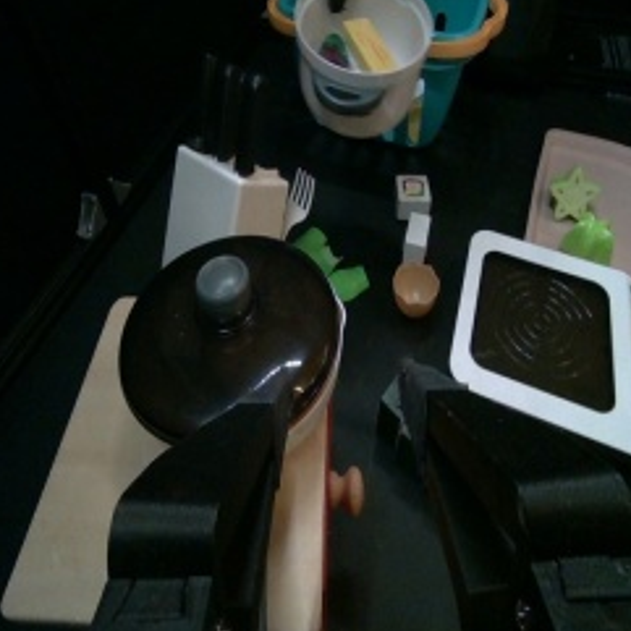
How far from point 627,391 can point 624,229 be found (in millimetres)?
200

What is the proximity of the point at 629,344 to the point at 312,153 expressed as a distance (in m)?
0.38

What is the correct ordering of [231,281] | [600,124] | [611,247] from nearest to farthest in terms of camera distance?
1. [231,281]
2. [611,247]
3. [600,124]

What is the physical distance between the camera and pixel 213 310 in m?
0.20

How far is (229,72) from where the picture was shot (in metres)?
0.31

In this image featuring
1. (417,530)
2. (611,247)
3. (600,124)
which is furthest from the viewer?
(600,124)

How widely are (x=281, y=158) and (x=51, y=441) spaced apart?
355 mm

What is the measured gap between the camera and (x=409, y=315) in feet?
1.28

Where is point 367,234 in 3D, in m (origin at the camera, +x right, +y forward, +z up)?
(0.060, 0.466, 0.069)

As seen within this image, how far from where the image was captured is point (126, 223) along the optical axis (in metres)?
0.49

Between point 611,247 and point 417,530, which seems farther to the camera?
point 611,247

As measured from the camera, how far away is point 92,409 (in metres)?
0.24

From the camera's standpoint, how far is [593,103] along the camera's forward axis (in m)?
0.57

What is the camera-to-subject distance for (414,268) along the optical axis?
400mm

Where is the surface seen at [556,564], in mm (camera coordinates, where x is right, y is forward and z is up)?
(42, 70, -32)

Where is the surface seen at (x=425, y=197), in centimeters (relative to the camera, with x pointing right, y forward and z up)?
(12.6, 46.7, 10.1)

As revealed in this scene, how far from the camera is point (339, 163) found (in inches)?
20.99

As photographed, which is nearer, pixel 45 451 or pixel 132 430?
pixel 132 430

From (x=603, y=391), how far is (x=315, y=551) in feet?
0.85

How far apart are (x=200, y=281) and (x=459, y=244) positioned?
33.3 cm

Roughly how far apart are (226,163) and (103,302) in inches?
8.11

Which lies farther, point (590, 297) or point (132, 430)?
point (590, 297)

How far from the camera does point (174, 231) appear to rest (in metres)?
0.35
